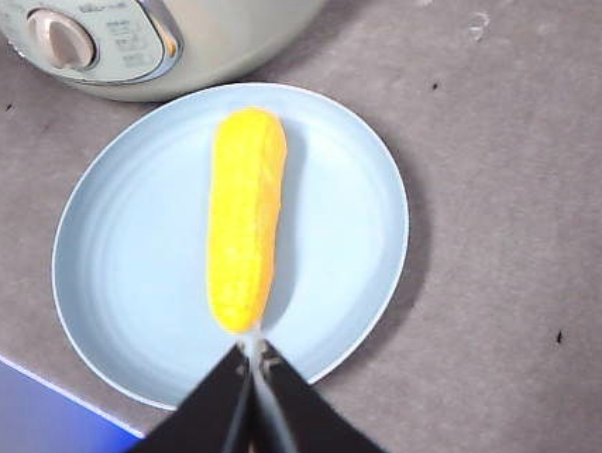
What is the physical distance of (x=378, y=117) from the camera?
39.6 centimetres

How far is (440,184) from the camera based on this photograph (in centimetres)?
36.7

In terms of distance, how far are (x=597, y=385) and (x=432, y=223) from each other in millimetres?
111

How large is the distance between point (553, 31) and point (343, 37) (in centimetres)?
12.8

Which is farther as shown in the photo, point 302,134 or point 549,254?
point 302,134

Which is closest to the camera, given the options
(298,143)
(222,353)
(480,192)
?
(222,353)

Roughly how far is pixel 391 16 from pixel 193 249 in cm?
20.6

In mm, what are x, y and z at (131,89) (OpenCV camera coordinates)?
(-105, -85, 388)

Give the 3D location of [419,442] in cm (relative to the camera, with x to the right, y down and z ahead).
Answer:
(5.6, 10.2, 30.5)

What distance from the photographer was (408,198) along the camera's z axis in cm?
36.7

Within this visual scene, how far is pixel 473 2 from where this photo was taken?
16.78 inches

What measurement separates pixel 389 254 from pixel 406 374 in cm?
6.2

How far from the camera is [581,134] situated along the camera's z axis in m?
0.366

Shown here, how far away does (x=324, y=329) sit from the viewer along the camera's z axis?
1.091ft

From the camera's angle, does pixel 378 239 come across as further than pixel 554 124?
No

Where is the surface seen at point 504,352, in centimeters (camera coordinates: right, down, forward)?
(9.8, 6.1, 31.8)

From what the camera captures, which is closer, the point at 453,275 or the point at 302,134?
the point at 453,275

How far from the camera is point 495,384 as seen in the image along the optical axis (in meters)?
0.311

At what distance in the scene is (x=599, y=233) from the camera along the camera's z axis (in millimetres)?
337

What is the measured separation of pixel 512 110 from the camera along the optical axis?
1.252 ft

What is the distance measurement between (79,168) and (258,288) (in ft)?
0.570

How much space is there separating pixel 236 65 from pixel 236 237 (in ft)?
0.400

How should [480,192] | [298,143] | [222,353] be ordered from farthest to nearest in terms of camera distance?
[298,143]
[480,192]
[222,353]
